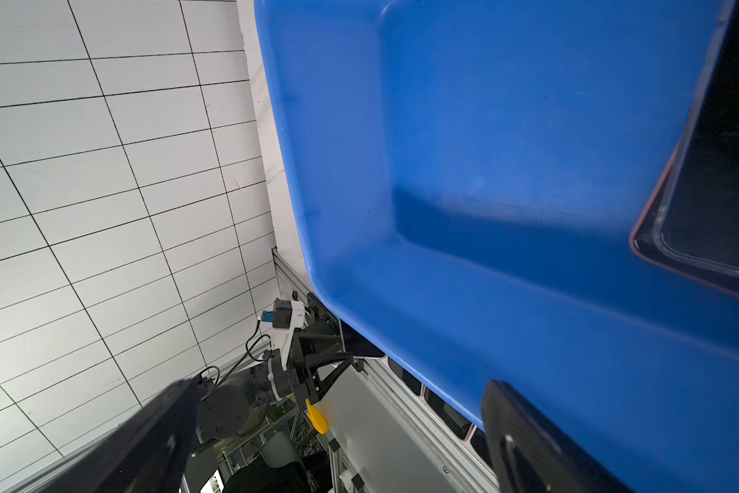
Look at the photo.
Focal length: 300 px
The end effector points straight at the storage box at x=500, y=124 after shifting 12.6 centimetres to the right and 5.1 centimetres up.
